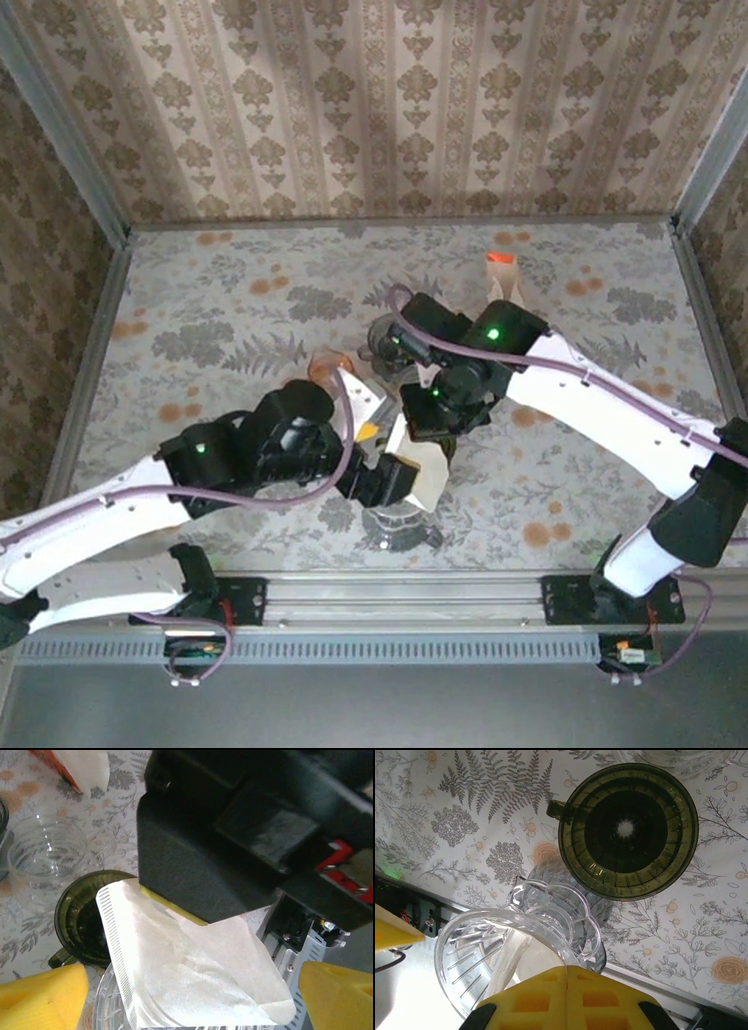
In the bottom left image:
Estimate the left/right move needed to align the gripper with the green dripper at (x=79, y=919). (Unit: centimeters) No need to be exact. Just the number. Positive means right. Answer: -12
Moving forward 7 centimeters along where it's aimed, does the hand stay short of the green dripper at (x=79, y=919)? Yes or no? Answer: yes
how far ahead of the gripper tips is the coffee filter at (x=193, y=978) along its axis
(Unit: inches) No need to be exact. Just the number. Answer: 1
